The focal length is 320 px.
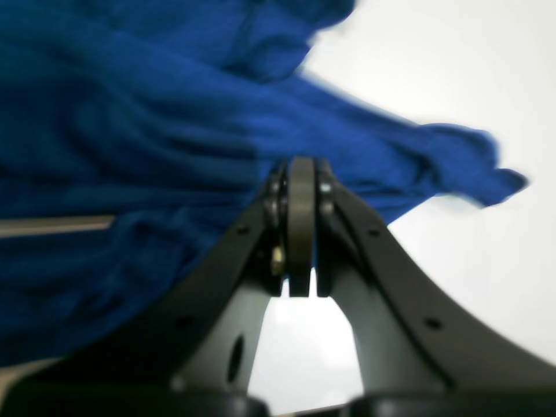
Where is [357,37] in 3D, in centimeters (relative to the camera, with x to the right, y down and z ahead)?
(5.9, -12.6, 22.9)

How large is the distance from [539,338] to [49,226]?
1.155 feet

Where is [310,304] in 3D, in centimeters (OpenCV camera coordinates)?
(2.2, 6.5, 21.2)

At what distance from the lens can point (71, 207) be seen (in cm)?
19.1

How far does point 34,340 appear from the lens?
0.597 feet

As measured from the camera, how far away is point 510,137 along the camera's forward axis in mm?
244

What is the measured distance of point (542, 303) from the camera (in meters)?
0.24

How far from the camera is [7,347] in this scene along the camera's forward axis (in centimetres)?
18.0

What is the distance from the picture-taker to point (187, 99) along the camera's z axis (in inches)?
7.61

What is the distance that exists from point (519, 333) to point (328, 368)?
157 mm

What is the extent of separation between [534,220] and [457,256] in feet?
0.26

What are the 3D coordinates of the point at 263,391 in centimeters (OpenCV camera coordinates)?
(-0.8, 11.7, 20.4)

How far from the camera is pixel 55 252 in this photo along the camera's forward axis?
0.614 feet

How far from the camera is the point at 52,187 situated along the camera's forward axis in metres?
0.19

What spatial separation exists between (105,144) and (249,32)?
110 mm

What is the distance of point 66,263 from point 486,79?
1.060 feet

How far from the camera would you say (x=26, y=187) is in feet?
0.62

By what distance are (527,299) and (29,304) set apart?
0.34 meters
